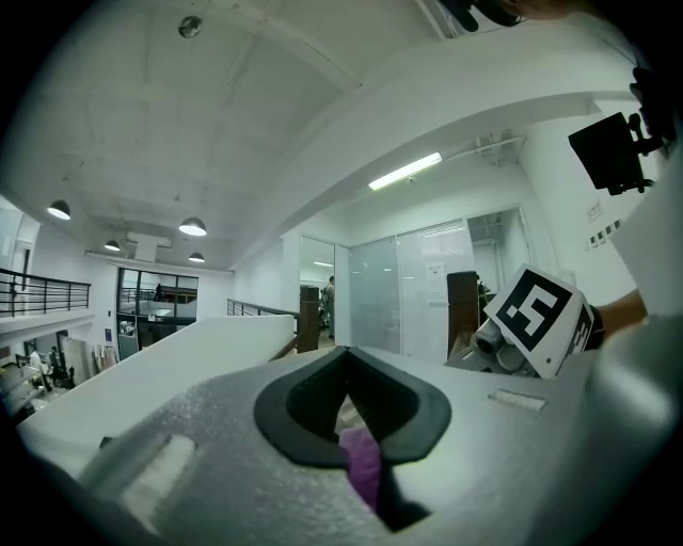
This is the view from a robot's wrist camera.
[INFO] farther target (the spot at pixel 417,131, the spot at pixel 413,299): spot at pixel 413,299
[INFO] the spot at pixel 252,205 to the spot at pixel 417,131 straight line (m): 4.07
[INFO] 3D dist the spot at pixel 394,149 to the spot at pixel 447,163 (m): 2.29
